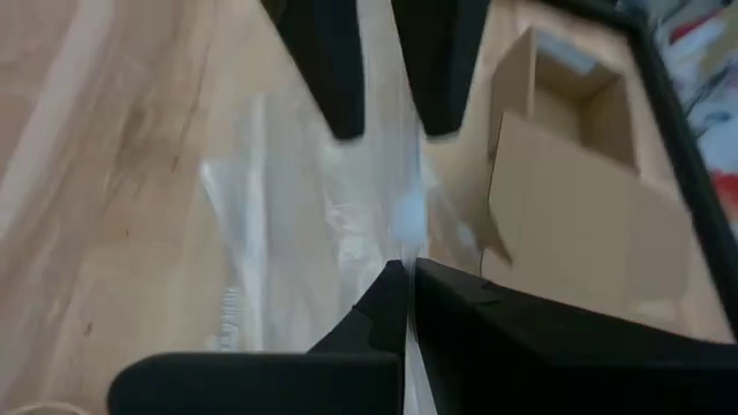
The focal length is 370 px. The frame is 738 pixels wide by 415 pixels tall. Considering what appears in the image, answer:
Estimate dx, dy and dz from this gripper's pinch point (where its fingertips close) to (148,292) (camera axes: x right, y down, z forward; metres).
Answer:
(-0.125, 0.024, 0.081)

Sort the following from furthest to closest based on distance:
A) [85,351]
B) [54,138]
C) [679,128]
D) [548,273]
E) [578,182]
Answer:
[679,128] → [578,182] → [548,273] → [54,138] → [85,351]

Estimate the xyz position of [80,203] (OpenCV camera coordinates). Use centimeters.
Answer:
(-15.3, -0.3, 19.4)

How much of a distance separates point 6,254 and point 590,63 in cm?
42.9

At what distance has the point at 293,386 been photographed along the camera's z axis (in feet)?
0.12

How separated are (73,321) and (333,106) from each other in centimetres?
17.5

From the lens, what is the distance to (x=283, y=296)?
18.5 cm

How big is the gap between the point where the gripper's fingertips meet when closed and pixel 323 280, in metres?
0.09

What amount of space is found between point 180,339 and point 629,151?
34.8 centimetres

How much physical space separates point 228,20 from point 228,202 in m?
0.14

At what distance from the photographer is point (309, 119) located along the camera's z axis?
0.26 metres

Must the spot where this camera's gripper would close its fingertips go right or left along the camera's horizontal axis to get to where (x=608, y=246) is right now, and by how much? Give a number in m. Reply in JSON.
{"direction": "right", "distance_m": 0.163}

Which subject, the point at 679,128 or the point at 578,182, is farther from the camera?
the point at 679,128

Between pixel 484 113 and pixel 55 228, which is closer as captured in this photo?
pixel 55 228

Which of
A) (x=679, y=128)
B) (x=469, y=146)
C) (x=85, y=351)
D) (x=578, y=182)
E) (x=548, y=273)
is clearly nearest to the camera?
(x=85, y=351)

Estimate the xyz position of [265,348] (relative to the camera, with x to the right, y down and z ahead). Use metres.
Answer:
(-0.057, 0.075, 0.199)

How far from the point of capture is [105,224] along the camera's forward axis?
195 mm

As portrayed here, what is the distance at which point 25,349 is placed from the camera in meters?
0.17

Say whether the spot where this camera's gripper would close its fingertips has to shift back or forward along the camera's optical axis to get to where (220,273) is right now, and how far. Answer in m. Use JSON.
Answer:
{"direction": "forward", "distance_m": 0.096}

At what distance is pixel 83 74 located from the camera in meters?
0.22

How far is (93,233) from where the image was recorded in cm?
19.1

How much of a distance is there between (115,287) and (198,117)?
4.37 inches

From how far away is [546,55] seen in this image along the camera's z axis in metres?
0.32

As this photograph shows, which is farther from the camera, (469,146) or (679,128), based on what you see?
(679,128)

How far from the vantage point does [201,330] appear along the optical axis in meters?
0.19

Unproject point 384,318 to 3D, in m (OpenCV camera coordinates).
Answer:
(0.002, 0.020, 0.068)

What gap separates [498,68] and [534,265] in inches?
7.72
